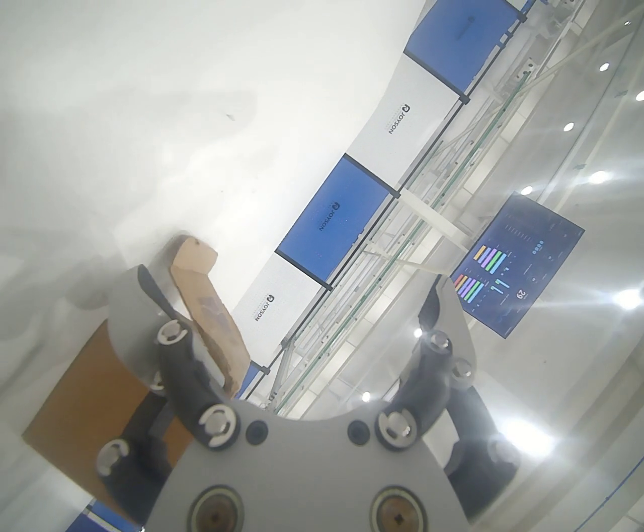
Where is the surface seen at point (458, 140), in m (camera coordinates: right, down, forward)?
(2.598, -2.239, 4.184)

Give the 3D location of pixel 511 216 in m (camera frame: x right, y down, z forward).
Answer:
(2.351, -0.576, 2.744)

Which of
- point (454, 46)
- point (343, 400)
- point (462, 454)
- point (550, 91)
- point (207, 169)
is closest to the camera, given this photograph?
point (462, 454)

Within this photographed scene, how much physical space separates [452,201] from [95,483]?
16.461ft

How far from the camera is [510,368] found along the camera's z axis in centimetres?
339.9

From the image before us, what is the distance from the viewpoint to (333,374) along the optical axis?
18.442 ft

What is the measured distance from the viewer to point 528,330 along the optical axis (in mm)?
3393

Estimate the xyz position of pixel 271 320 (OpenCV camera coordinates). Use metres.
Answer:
(-0.524, 0.696, 3.068)

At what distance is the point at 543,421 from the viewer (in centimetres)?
285.9

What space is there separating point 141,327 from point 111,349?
58 millimetres

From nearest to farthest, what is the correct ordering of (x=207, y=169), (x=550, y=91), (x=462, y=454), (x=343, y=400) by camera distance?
(x=462, y=454)
(x=207, y=169)
(x=550, y=91)
(x=343, y=400)

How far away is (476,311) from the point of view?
2.837 metres

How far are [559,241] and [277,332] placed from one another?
3524mm

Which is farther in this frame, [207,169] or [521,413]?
[521,413]

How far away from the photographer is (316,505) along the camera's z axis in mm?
48

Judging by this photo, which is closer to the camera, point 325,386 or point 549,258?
point 549,258

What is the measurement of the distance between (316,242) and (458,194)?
2984 millimetres

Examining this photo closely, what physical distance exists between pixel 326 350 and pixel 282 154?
18.834 feet

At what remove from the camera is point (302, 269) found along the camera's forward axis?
3.009 metres

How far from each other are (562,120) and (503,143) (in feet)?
2.870

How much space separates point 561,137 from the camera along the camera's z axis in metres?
3.395

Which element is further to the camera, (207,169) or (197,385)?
(207,169)

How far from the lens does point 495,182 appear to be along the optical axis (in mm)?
4015
